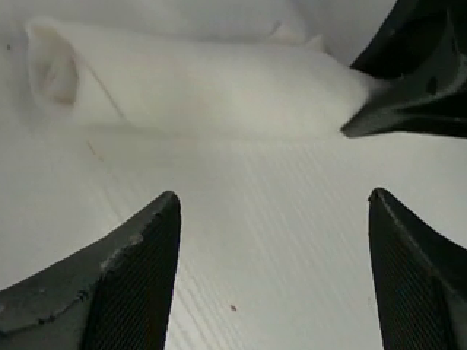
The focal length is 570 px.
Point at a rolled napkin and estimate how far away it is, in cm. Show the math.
Pixel: (187, 86)
Edge pixels: (28, 69), (369, 100)
Size in pixels = √((369 - 28)² + (100 - 69)²) = 342 px
Real size ≈ 15.6 cm
Depth = focal length · real size / size in pixels = 570 · 15.6 / 342 = 26.0 cm
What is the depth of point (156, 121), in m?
0.252
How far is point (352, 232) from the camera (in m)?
0.312
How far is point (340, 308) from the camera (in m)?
0.301
